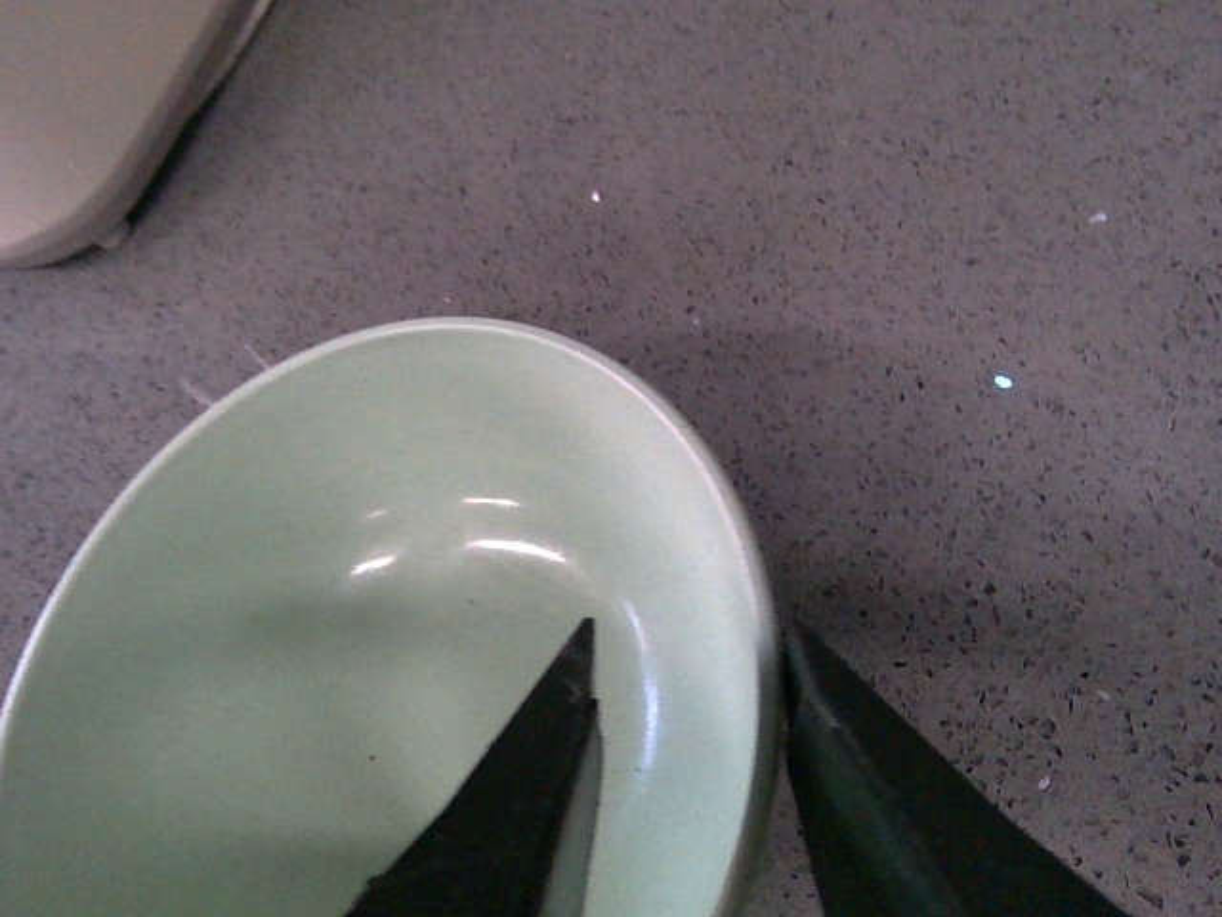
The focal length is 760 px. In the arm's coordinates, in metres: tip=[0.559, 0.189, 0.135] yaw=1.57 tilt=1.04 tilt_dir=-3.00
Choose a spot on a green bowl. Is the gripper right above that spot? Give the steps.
Green bowl: pixel (384, 652)
Where the gripper would land: (728, 735)
Error right in the picture ≈ -0.072 m
Error up in the picture ≈ 0.015 m
Picture right, in the arm's axes = (cos(yaw), sin(yaw)) = (cos(1.57), sin(1.57)) = (0.001, 1.000)
Picture up, in the arm's axes = (-sin(yaw), cos(yaw)) = (-1.000, 0.001)
Move = error right × picture right + error up × picture up = -0.072 × (0.001, 1.000) + 0.015 × (-1.000, 0.001) = (-0.015, -0.072) m
New position = tip + move = (0.559, 0.189) + (-0.015, -0.072) = (0.544, 0.117) m
Length of the move = √((-0.015)² + (-0.072)²) = 0.074 m
Lined up (within 0.02 m)? 0.074 ≥ 0.02, so no
